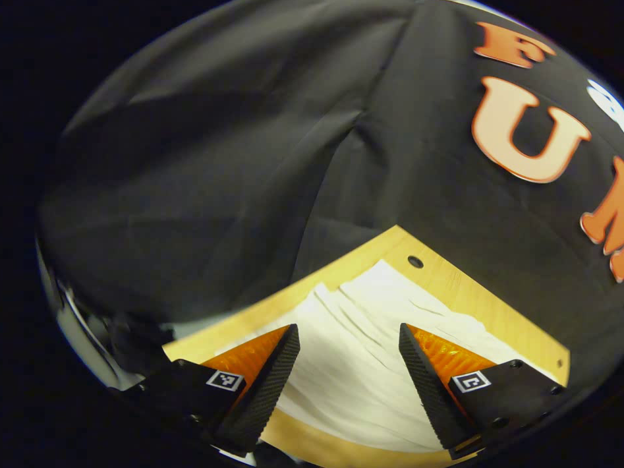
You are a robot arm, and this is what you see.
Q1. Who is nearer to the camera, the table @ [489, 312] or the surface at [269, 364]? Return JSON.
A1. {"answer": "surface at [269, 364]"}

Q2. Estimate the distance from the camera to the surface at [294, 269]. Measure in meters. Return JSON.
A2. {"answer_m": 0.862}

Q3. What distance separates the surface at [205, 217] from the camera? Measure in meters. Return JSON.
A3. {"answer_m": 0.543}

